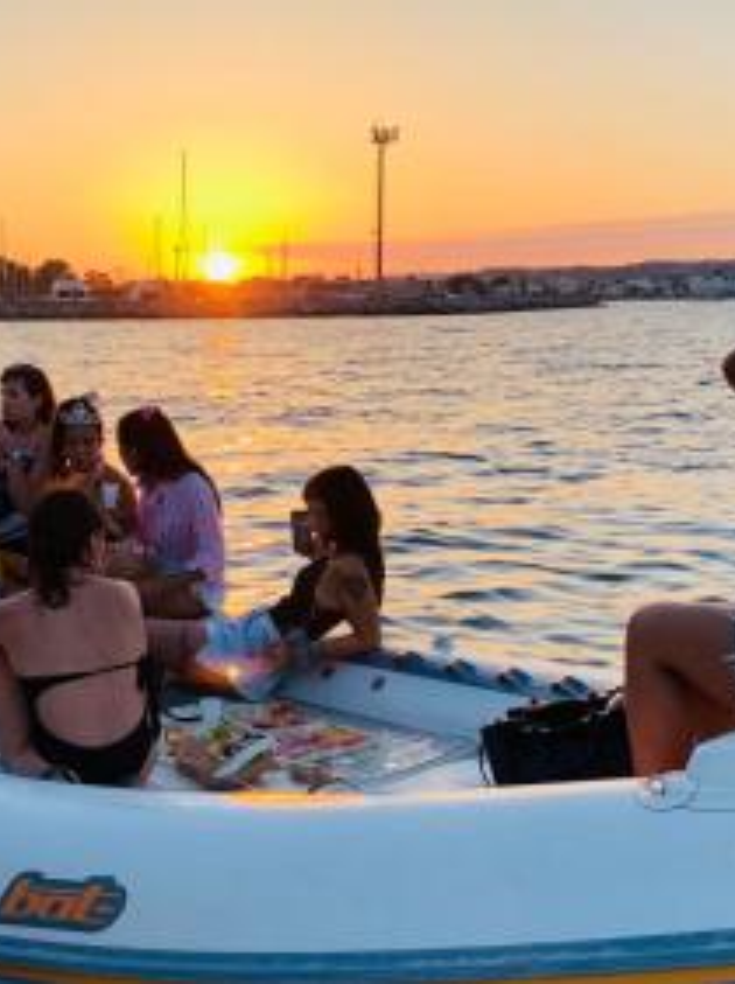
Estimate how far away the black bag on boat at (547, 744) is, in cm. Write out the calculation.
Endpoints: (482, 754), (628, 732)
Actual span ≈ 35.4 cm
Span in pixels = √((628 - 482)² + (754 - 732)²) = 148 px
Focal length ≈ 1620 px
Distance from the camera = focal length × actual span / span in pixels = 1620 × 35.4 / 148 = 387.5 cm
